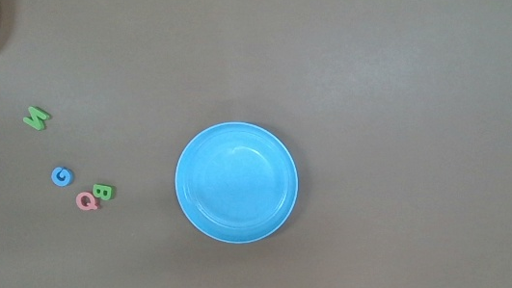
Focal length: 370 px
In camera coordinates, the blue plate has a depth of 0.62 m.
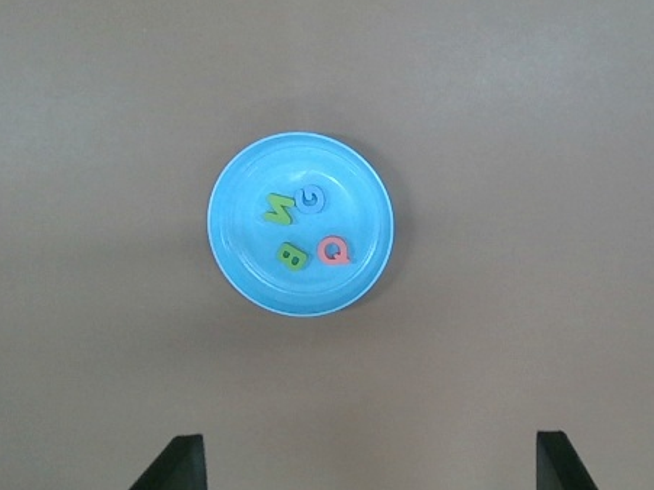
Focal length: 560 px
In camera coordinates, the blue plate has a depth of 0.61 m.
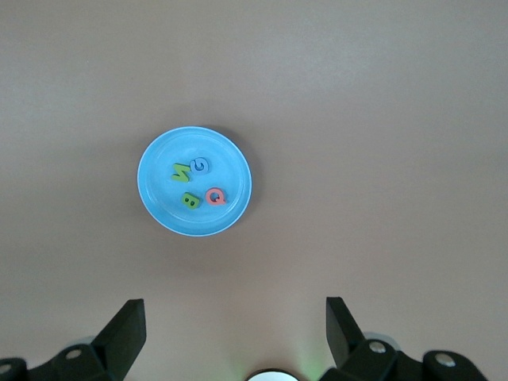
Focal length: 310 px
In camera coordinates, the blue plate seen at [178, 194] has a depth of 0.56 m.
